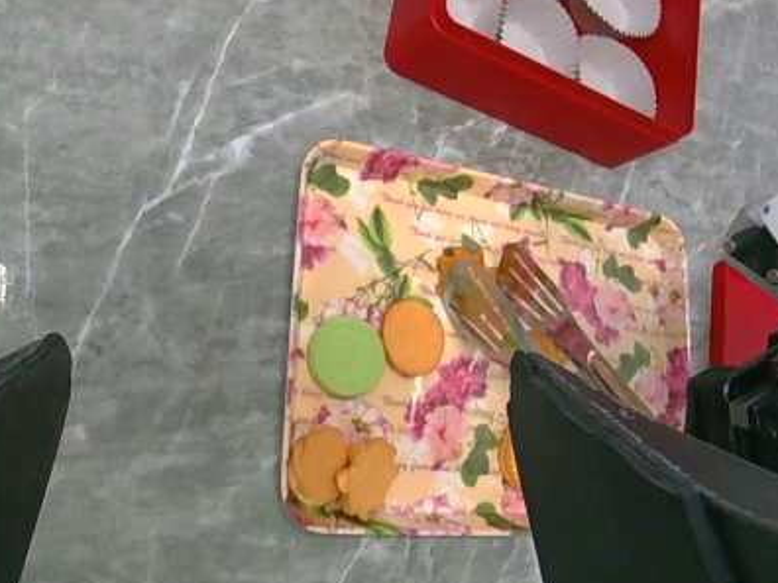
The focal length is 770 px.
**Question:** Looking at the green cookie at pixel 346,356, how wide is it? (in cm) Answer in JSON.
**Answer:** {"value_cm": 4.4}

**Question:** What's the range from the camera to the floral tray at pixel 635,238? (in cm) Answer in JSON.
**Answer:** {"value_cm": 53.8}

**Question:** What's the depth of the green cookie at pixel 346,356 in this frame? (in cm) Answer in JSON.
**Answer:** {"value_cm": 41.9}

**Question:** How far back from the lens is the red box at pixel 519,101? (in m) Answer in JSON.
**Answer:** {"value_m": 0.478}

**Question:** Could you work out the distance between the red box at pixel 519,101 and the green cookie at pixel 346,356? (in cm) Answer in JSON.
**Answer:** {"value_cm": 19.7}

